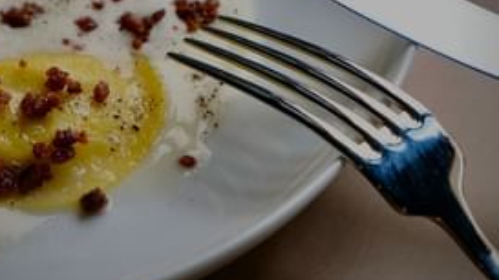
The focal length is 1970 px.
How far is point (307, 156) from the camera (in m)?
0.47
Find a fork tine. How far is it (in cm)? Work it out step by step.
Position in the image: (337, 63)
Opposite edges: (220, 15), (428, 112)
Size in the image = sqrt((428 - 220)**2 + (112 - 15)**2) = 230 px
True size ~ 5.3 cm
Depth = focal length * true size / size in the image = 1970 * 5.3 / 230 = 45.4 cm
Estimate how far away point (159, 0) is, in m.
0.51
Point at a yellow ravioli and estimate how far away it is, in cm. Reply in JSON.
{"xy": [13, 134], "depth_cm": 48.0}
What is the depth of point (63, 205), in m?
0.46
